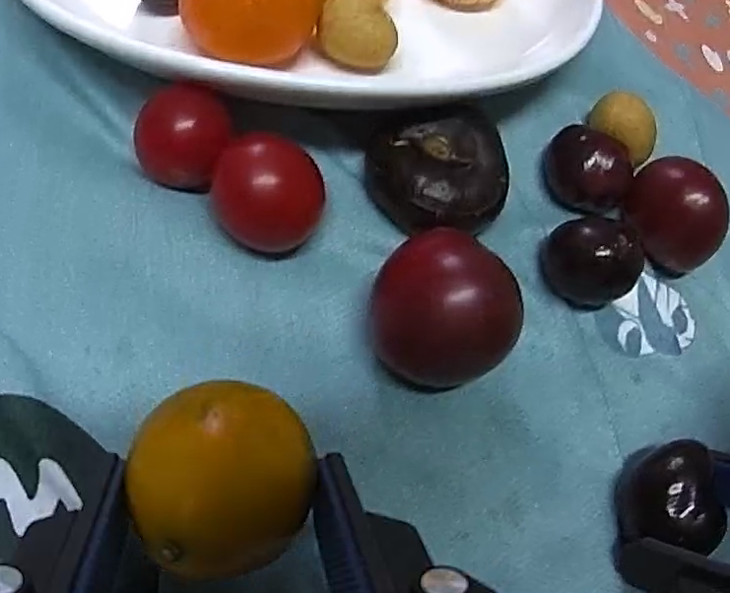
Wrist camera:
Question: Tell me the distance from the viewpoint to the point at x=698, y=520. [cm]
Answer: 14.3

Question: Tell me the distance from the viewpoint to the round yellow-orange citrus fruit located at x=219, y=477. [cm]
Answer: 9.7

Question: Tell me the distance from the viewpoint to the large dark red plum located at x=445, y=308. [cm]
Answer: 14.1

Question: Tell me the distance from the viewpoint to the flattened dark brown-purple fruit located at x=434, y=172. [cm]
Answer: 17.2

